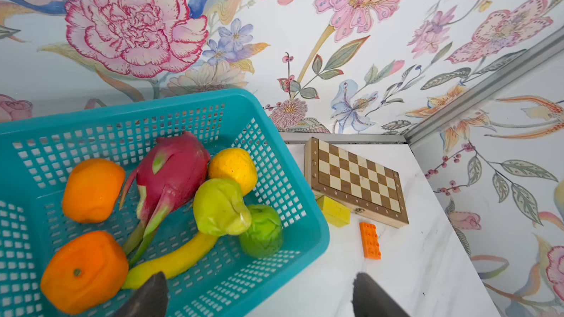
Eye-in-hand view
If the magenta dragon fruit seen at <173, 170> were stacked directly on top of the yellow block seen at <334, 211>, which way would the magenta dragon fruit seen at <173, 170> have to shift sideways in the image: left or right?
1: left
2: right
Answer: 2: right
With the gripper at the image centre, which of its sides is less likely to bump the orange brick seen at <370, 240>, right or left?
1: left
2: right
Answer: 1: left
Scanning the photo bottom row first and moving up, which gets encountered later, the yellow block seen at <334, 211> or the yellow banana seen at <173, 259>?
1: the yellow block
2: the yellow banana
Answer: 1: the yellow block
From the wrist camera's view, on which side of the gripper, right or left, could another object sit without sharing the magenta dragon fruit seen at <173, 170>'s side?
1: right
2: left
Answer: 1: right
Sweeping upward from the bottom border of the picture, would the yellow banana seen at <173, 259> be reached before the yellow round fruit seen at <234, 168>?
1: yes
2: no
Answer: 1: yes
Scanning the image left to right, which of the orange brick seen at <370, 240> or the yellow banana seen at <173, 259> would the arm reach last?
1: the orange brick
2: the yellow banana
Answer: 1: the orange brick
